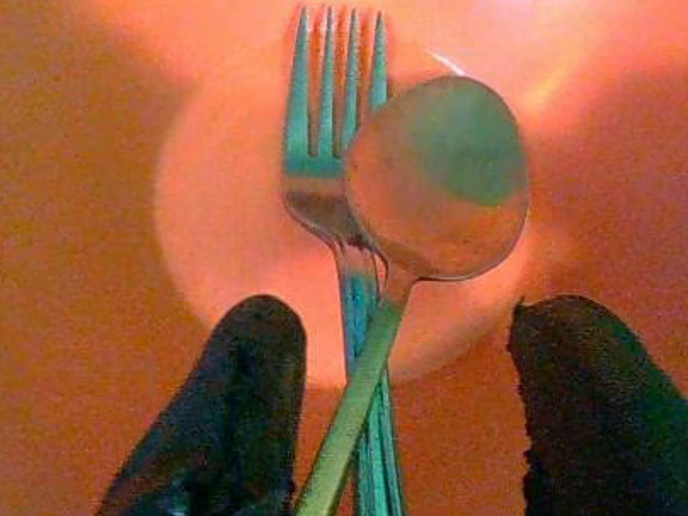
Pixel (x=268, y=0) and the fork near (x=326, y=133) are 1.3 inches apart.
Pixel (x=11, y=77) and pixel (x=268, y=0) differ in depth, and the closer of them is pixel (x=11, y=77).
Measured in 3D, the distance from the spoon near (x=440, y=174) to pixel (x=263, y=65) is 2.0 inches.
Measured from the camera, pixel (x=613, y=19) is 5.8 inches away.
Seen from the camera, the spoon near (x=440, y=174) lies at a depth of 5.6 inches.
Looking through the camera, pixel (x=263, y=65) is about 6.3 inches away.
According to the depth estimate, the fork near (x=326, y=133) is 6.0 inches from the camera.
